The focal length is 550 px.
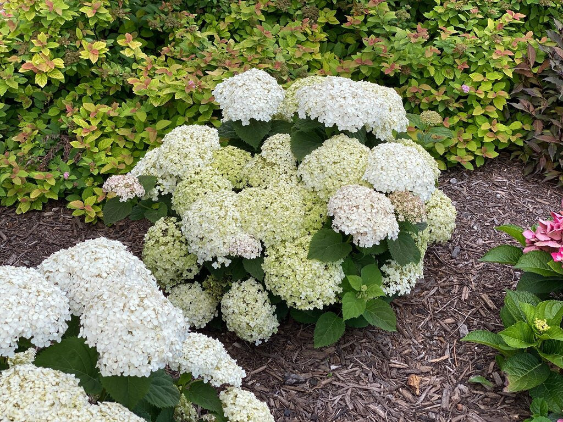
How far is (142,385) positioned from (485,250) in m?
2.90

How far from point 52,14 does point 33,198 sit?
57.8 inches

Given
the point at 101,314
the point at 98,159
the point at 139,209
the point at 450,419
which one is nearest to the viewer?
the point at 101,314

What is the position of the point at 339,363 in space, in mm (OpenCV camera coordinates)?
(336, 883, 3193)

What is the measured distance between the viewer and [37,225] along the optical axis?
434 centimetres

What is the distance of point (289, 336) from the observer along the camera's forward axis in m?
3.36

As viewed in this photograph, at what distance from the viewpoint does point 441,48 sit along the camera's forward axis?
500 cm

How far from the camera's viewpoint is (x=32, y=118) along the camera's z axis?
4.54 metres

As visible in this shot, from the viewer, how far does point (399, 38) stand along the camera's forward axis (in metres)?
4.77

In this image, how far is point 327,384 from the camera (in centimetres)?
308

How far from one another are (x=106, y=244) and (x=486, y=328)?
2.34m

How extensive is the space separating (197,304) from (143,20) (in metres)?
3.04

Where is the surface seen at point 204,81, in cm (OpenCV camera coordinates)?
(-61, -102, 436)

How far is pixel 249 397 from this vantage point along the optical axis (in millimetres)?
2434

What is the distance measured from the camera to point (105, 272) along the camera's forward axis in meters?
2.12

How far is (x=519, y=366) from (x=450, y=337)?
523 mm

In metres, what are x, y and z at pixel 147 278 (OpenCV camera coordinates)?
(-0.55, 0.28, 2.28)

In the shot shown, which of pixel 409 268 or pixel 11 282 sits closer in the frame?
pixel 11 282

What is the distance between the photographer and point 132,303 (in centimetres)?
186

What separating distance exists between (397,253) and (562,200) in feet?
3.85

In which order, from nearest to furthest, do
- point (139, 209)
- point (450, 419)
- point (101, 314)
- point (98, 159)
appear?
1. point (101, 314)
2. point (450, 419)
3. point (139, 209)
4. point (98, 159)

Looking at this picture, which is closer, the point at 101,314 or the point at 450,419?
the point at 101,314

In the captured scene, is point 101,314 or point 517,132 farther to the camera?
point 517,132
